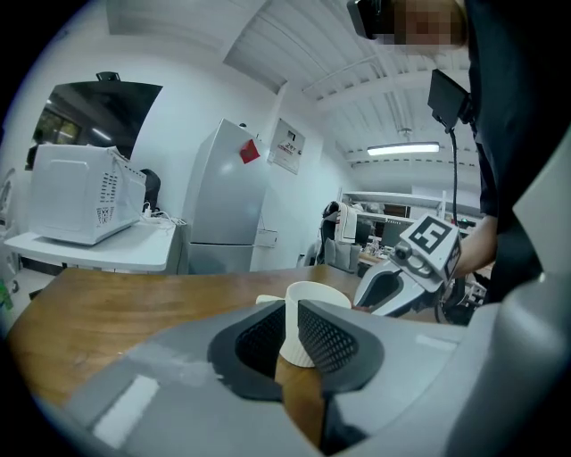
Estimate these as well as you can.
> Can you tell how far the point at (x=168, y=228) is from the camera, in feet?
1.9 feet
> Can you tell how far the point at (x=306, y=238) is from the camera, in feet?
6.8 feet
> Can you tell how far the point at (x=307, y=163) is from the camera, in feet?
5.3 feet
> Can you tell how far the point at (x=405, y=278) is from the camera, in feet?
0.5 feet
